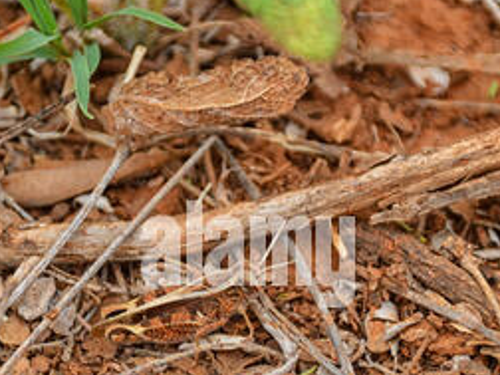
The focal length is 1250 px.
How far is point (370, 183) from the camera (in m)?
0.29
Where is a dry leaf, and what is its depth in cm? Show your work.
Pixel: (207, 98)
Edge pixels: (104, 116), (308, 80)
Size in the image = sqrt((308 - 104)^2 + (116 - 80)^2) = 207 px
Actual size: about 5.0 cm
Depth = focal length * actual size / size in the image = 1250 * 5.0 / 207 = 30.2 cm
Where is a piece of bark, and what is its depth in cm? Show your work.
Pixel: (76, 177)
Edge pixels: (6, 191), (173, 155)
Size in the image = sqrt((173 - 6)^2 + (191 - 155)^2) = 171 px
Actual size: about 4.3 cm
Depth = focal length * actual size / size in the image = 1250 * 4.3 / 171 = 31.4 cm
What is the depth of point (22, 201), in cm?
31.4
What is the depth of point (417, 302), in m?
0.29
